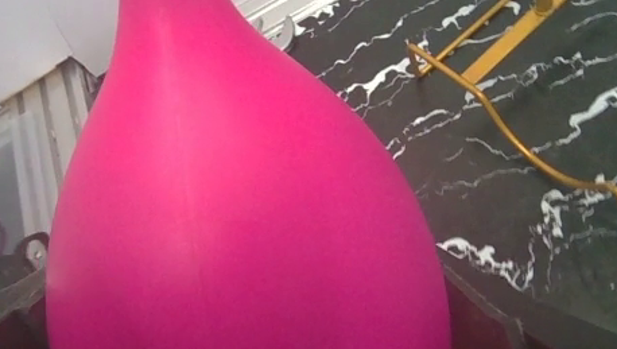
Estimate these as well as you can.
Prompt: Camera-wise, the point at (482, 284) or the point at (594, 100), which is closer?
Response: the point at (482, 284)

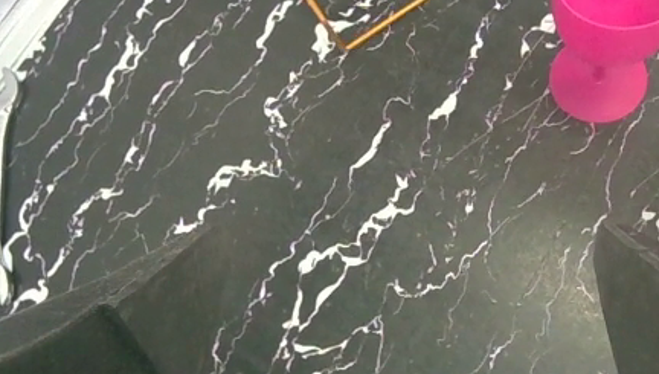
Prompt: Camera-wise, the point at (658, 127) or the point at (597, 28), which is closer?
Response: the point at (597, 28)

